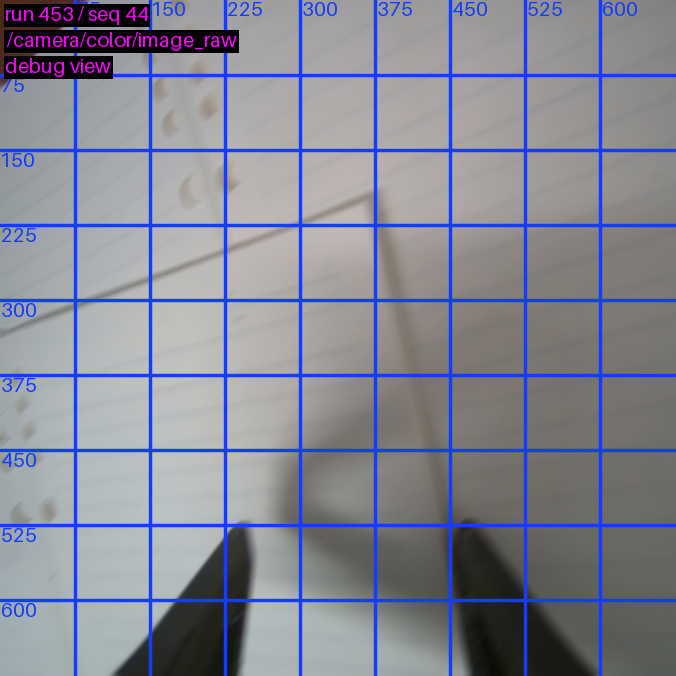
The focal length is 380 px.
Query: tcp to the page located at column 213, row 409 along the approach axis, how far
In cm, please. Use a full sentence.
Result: Depth-wise, along the approach, the page located at column 213, row 409 lies in front of the fingers by 2.9 centimetres.
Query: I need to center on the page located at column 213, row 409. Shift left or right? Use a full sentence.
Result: In the photo, the page located at column 213, row 409 is found to the left of the gripper.
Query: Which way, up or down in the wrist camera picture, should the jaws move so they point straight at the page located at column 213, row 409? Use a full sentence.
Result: Judging by the wrist camera, the tool tip reaches alignment with the page located at column 213, row 409 by moving up.
